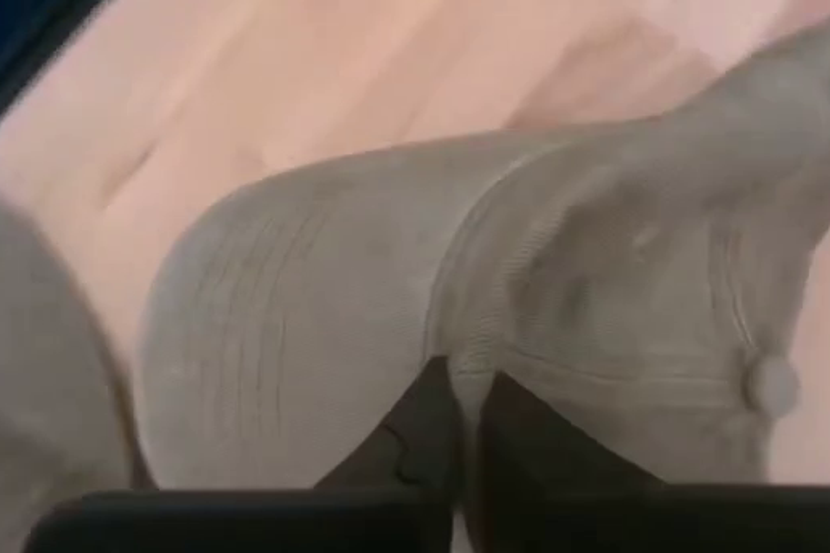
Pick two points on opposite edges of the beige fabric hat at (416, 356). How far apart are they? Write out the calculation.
True size ~ 20.5 cm
Opposite edges: (142, 437), (817, 240)
Size in pixels = sqrt((817 - 142)**2 + (437 - 240)**2) = 703 px
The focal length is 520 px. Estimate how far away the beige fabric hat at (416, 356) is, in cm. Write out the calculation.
Distance from the camera = focal length * true size / size in pixels = 520 * 20.5 / 703 = 15.2 cm
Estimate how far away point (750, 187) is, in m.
0.147
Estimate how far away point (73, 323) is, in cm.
17.4
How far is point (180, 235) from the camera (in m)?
0.179
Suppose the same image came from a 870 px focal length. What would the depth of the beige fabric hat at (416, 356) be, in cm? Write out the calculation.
Distance from the camera = focal length * true size / size in pixels = 870 * 20.5 / 703 = 25.4 cm
